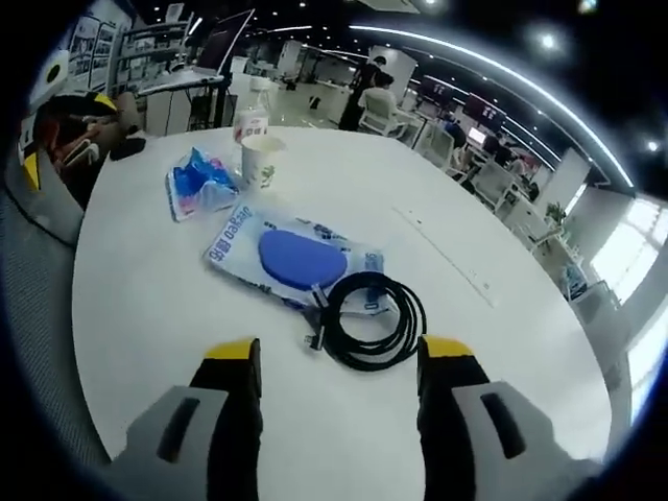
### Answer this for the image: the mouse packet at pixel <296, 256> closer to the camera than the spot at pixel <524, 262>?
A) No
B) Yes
B

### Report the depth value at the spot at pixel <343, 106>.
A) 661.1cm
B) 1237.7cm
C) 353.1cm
C

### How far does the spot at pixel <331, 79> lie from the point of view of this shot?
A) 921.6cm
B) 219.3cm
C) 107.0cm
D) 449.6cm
D

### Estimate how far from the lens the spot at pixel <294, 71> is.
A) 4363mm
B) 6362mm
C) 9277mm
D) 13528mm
A

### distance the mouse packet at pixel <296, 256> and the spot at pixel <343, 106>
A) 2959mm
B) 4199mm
B

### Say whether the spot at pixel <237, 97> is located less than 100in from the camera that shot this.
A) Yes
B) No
A

